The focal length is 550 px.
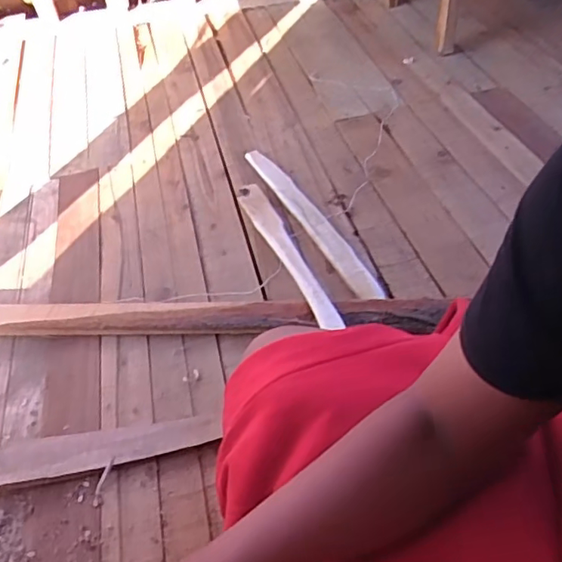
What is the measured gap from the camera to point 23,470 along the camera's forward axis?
0.675m

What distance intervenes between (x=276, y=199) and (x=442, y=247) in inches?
12.64

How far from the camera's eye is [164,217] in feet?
3.431

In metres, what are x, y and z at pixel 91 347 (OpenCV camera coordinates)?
(-0.282, 0.099, 0.823)

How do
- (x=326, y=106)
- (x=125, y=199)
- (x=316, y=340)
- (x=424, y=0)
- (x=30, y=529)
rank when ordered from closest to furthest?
(x=316, y=340), (x=30, y=529), (x=125, y=199), (x=326, y=106), (x=424, y=0)

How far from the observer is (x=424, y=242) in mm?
937

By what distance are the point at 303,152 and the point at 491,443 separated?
86.5 centimetres

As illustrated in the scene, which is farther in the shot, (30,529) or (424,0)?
(424,0)

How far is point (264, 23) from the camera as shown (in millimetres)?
1629

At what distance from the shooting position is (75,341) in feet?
2.738

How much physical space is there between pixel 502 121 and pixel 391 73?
1.034ft

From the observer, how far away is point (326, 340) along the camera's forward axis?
58.0 centimetres

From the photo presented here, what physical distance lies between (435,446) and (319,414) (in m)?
0.141

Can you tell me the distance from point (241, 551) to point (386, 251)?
2.013ft

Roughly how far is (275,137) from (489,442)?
940 mm

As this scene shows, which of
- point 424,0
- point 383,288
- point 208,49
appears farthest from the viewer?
point 424,0

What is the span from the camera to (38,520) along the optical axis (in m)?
0.657

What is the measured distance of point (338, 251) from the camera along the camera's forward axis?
0.922 metres

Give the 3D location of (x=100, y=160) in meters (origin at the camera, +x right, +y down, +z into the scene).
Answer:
(-0.389, -0.260, 1.191)

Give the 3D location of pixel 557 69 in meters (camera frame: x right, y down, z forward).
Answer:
(0.681, -0.523, 1.361)

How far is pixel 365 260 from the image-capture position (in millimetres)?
917

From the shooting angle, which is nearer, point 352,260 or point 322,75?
point 352,260
